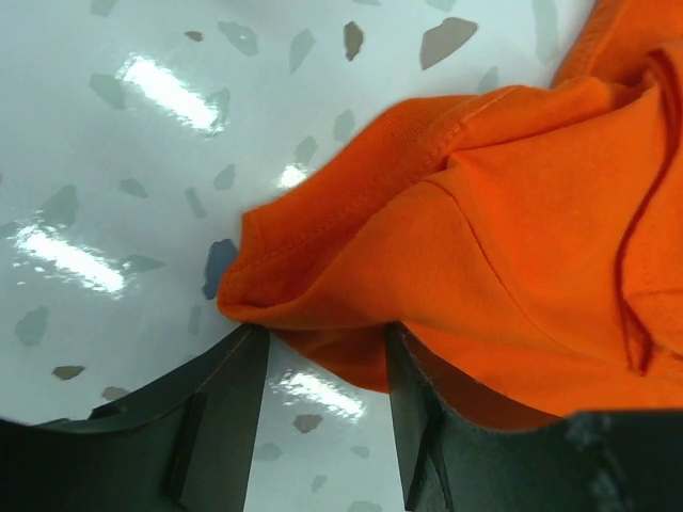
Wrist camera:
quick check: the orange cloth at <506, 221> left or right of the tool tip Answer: right
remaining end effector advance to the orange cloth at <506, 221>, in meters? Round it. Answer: 0.03 m
